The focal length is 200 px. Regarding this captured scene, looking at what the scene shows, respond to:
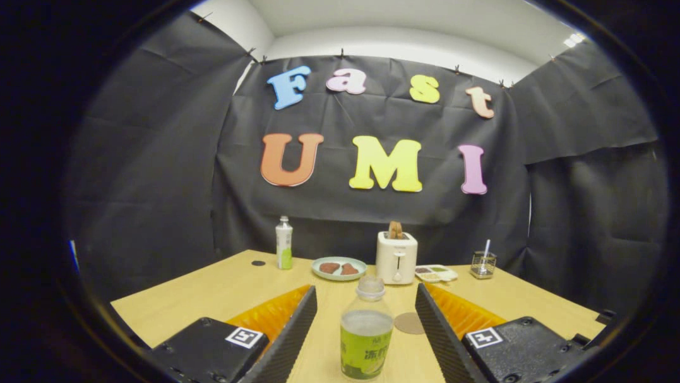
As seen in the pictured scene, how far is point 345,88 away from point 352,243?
95.1 centimetres

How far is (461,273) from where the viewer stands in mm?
630

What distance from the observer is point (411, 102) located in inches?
39.17

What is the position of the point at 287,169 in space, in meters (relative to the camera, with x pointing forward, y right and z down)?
(0.962, -0.256, -0.123)

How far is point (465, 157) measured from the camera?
2.974 feet

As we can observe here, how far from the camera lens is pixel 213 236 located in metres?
0.886

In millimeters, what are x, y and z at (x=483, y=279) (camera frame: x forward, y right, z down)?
(543, 523, 368)

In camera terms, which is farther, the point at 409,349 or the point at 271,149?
the point at 271,149

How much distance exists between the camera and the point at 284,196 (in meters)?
0.936

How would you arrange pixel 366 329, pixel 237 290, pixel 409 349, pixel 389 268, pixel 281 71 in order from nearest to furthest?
pixel 366 329 < pixel 409 349 < pixel 237 290 < pixel 389 268 < pixel 281 71

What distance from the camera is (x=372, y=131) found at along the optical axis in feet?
3.216

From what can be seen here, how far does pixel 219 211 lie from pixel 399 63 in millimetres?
1462

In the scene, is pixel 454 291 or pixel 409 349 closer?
pixel 409 349

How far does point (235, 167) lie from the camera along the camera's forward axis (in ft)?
3.068

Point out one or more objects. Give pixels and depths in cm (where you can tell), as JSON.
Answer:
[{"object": "bottle", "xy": [367, 328], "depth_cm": 15.2}, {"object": "tabletop", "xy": [213, 291], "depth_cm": 39.1}, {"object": "clear glass cup", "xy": [483, 265]}, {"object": "round brown coaster", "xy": [409, 323], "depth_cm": 32.6}, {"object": "white toaster", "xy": [396, 257], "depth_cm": 57.5}, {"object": "pale green plate", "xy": [339, 268], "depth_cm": 70.9}]

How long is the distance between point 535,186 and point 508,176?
0.205m

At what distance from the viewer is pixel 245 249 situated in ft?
3.042

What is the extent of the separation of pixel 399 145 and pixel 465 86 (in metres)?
0.768
